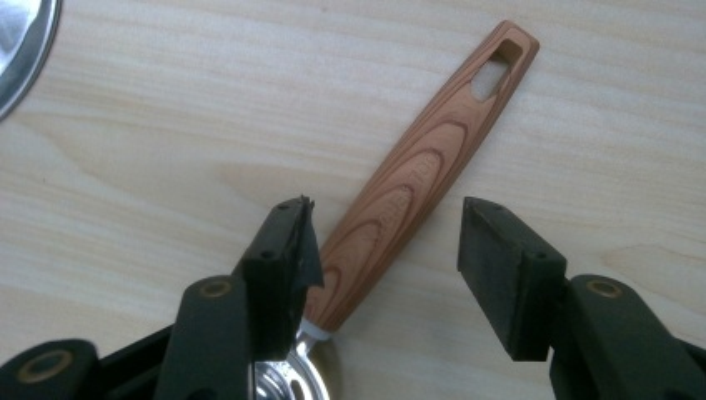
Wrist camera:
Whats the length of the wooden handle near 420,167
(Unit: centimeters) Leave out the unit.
12.6
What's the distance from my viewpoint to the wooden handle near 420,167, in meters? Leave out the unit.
0.128
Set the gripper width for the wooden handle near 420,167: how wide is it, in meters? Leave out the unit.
0.025
